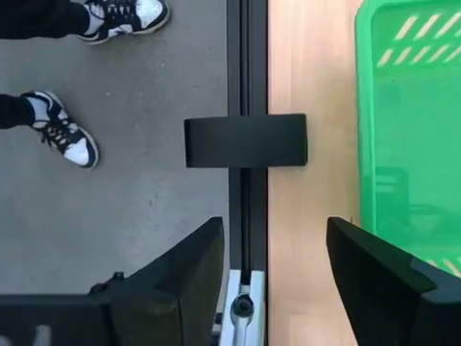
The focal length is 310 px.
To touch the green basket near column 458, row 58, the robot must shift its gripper 78 mm to the right, 57 mm up and 45 mm forward.
